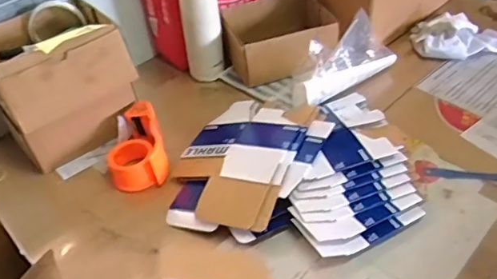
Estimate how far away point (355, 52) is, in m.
0.85
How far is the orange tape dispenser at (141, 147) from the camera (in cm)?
80.8
